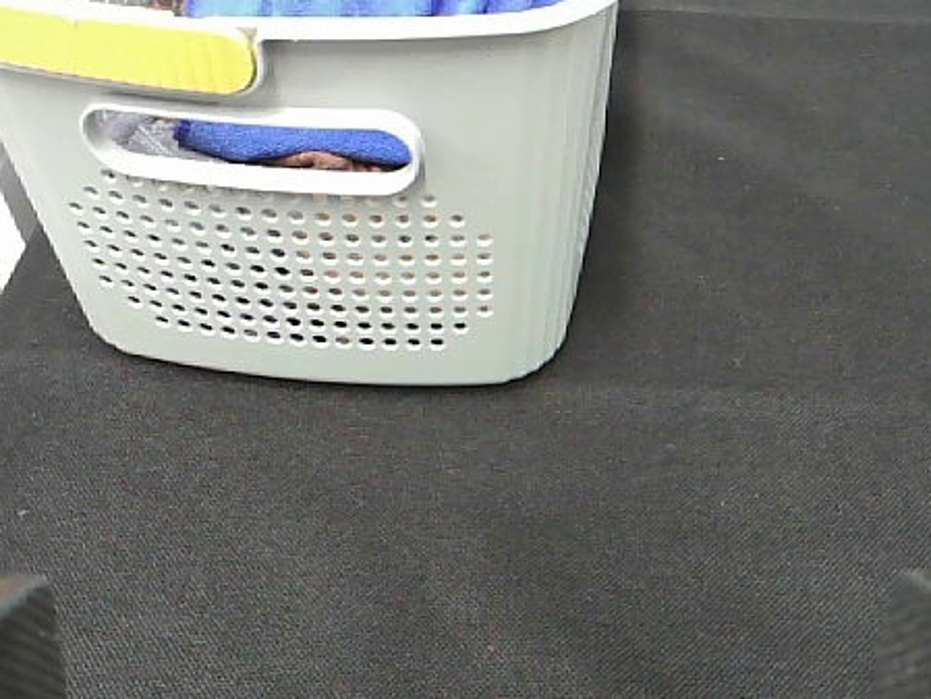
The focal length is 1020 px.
What horizontal-and-vertical displacement aligns the gripper with the yellow strip near 86,36?
A) right by 0.119 m, down by 0.058 m
B) left by 0.119 m, down by 0.058 m
C) right by 0.119 m, up by 0.058 m
D) left by 0.119 m, up by 0.058 m

D)

In the approach direction, what's the distance between the fingertips and the yellow strip near 86,36?
A) 0.244 m
B) 0.119 m
C) 0.499 m

A)

